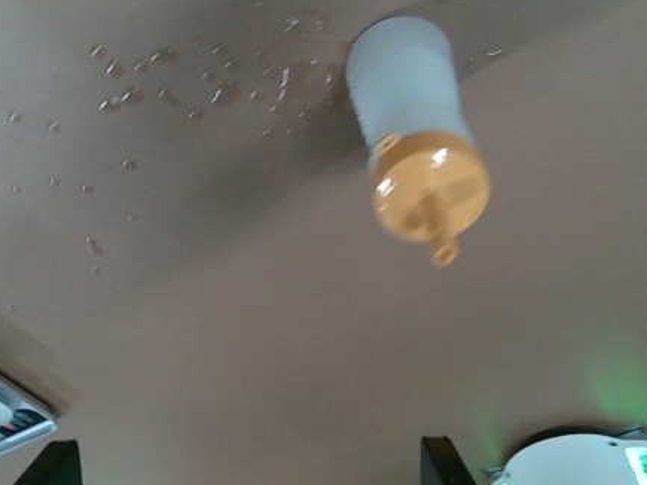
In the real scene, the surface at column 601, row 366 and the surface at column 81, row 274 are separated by 522 mm, point to point.
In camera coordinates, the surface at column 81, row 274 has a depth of 519 mm.
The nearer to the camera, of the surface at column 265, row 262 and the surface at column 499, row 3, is the surface at column 499, row 3.
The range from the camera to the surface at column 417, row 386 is 624 mm.
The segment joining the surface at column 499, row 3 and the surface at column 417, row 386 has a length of 397 mm.
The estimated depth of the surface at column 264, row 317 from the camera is 557 mm.
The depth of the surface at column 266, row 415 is 660 mm.
